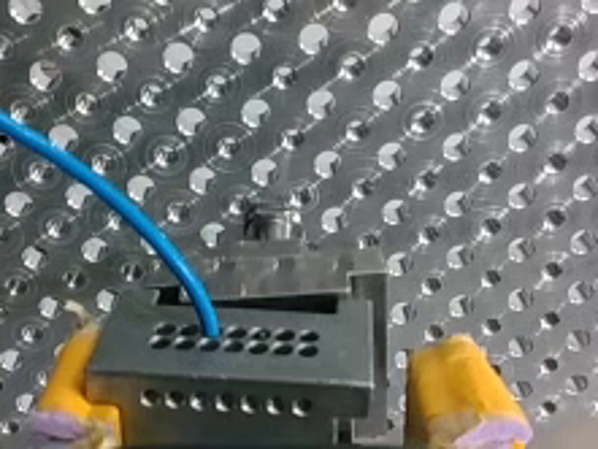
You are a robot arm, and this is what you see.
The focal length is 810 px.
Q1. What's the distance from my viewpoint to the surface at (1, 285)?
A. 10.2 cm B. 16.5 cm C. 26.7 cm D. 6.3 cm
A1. C. 26.7 cm

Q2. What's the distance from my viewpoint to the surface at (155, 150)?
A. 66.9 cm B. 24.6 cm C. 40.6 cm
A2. B. 24.6 cm

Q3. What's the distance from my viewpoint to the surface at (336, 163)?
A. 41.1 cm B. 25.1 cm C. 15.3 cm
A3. B. 25.1 cm

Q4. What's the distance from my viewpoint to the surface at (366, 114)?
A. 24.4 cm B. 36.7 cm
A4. A. 24.4 cm

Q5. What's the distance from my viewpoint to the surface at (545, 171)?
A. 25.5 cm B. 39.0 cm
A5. A. 25.5 cm

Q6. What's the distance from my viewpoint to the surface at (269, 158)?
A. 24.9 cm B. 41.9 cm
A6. A. 24.9 cm

